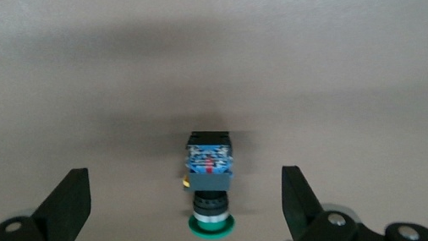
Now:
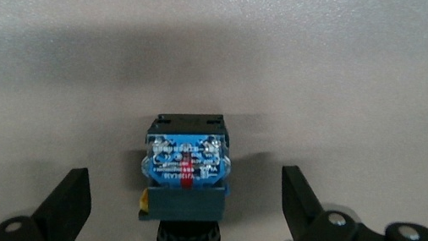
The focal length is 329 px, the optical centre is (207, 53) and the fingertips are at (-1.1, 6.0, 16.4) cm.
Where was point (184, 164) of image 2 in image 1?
[207, 160]
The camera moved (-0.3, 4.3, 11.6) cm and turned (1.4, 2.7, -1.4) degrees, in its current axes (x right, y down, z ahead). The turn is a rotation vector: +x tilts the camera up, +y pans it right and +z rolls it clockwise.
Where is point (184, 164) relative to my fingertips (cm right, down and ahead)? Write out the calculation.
Match in image 1: (207, 160)
Lens distortion: small
With the camera's turn undone = (207, 160) rotated by (-1.4, -2.7, 1.4) degrees = (189, 169)
Disparity in x = 189 - 184 = 5 px, too small to triangulate
Estimated depth ≈ 12.5 cm
Right of the camera = (x - centre x) · depth / focal length = (184 - 207) · 12.5 / 329 = -0.9 cm
Down from the camera = (y - centre y) · depth / focal length = (164 - 53) · 12.5 / 329 = 4.2 cm
Offset = (right, down, depth) - fingertips = (-0.9, 4.2, 12.5) - (-1.1, 6.0, 16.4) = (0.2, -1.8, -3.9) cm
Between the fingers? no
